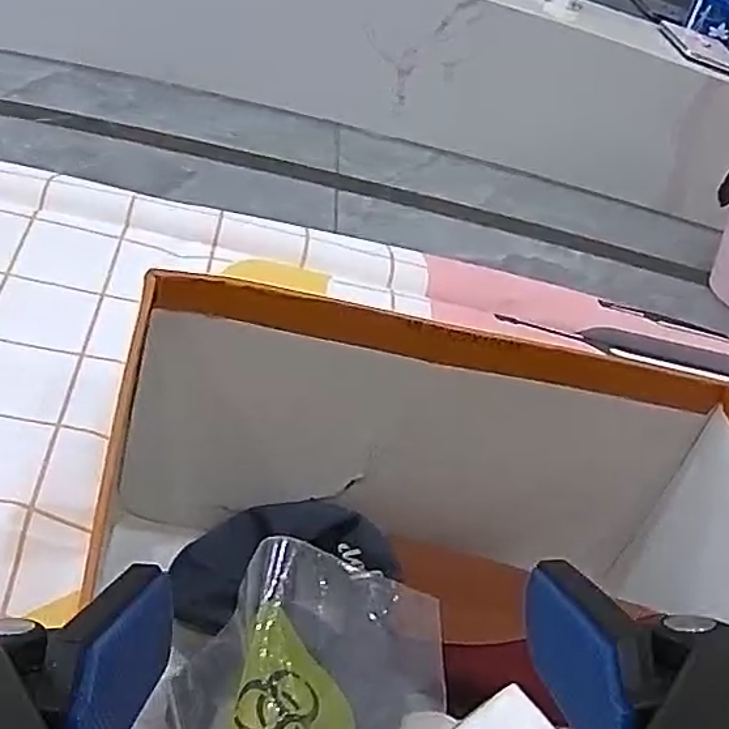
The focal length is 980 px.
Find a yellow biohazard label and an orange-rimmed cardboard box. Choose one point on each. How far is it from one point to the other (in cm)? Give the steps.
Yellow biohazard label: at (289, 720), depth ≈ 23.2 cm
Orange-rimmed cardboard box: at (491, 455), depth ≈ 34.3 cm
Difference across the image ≈ 8.6 cm
Depth difference = 34.3 − 23.2 = 11.1 cm
Distance = √(difference across the image² + depth difference²) = √(8.6² + 11.1²) = 14.0 cm
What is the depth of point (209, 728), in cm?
22.9
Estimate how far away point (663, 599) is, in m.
0.348
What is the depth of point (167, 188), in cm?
136.0
